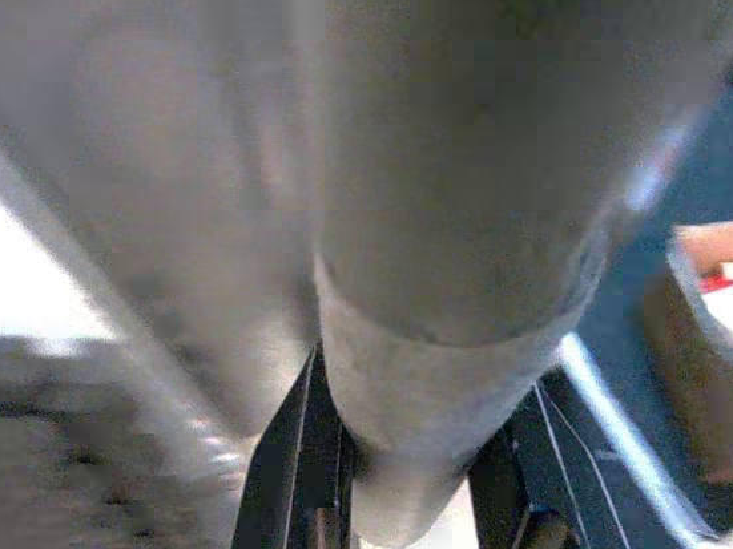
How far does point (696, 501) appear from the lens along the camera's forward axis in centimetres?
78.7

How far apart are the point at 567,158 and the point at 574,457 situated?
42 mm

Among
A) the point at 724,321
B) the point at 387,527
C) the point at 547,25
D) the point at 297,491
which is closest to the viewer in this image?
the point at 547,25

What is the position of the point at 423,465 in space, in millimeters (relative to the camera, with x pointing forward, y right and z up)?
(75, 8, -27)

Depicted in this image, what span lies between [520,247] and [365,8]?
0.088 ft

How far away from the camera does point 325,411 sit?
0.07 m

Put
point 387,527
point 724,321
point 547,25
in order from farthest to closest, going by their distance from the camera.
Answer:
1. point 724,321
2. point 387,527
3. point 547,25

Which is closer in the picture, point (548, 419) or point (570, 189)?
point (570, 189)

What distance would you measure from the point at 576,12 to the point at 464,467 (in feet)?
0.21

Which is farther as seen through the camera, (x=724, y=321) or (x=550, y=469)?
(x=724, y=321)

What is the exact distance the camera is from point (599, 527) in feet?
0.21

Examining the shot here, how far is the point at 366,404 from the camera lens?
6.6 cm

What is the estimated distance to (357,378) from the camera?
63 mm

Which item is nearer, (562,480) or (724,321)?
(562,480)

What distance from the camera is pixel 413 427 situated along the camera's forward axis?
65mm

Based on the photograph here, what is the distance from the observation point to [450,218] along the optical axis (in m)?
0.05

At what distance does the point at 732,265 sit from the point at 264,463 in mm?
921

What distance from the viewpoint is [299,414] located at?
7.3 cm

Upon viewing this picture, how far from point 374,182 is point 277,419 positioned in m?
0.04

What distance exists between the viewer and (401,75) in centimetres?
4.8

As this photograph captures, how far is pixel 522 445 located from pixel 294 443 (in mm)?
30

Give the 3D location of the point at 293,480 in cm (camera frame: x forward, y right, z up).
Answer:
(6.6, -0.9, -2.5)

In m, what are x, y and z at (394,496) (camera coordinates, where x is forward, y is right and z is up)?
(0.086, 0.005, -0.036)
